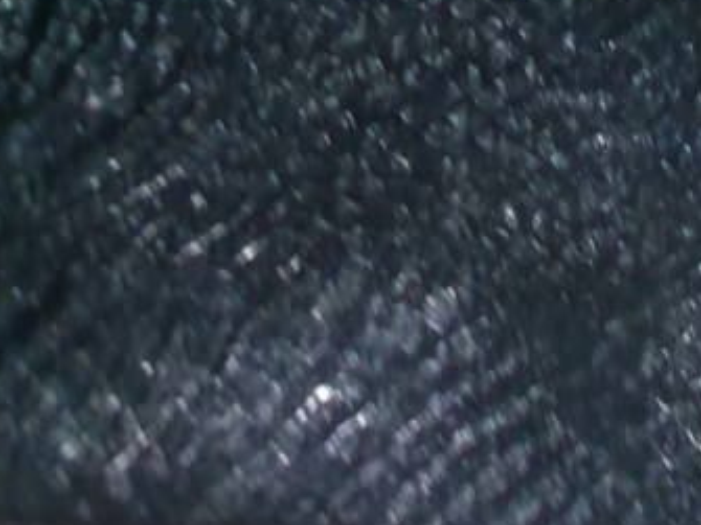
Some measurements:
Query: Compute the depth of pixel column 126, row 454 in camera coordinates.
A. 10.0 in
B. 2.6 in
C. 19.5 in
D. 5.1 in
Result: A
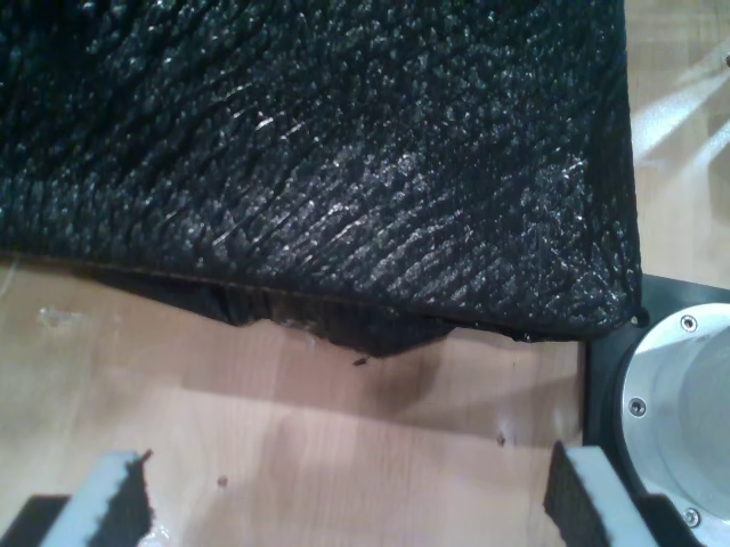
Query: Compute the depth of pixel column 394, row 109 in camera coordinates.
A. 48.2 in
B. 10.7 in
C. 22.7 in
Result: B
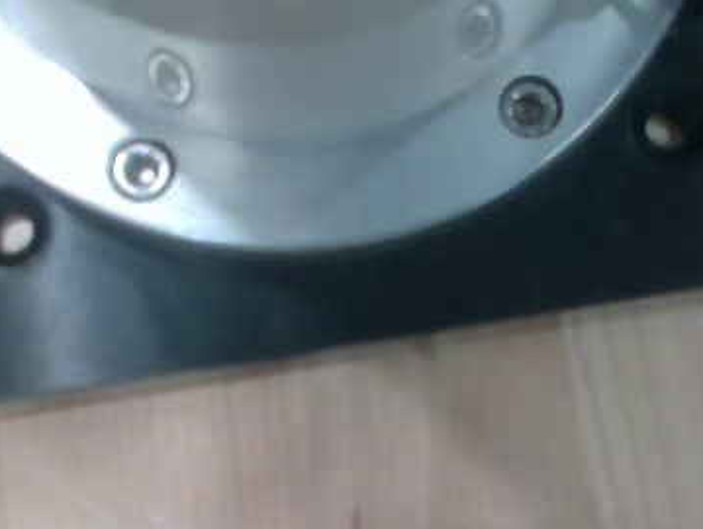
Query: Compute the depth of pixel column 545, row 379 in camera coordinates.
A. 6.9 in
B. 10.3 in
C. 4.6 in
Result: A
